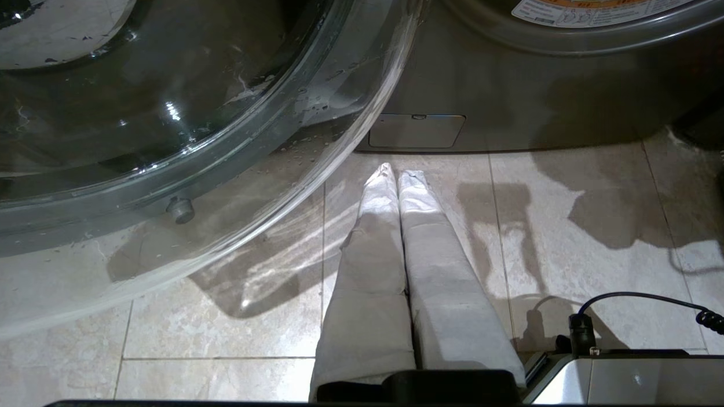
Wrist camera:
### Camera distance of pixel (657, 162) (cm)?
77.9

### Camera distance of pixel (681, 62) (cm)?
54.9

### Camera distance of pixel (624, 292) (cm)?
66.2

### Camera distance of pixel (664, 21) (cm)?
49.1

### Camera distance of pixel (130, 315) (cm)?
65.2

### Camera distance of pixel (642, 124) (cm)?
71.8

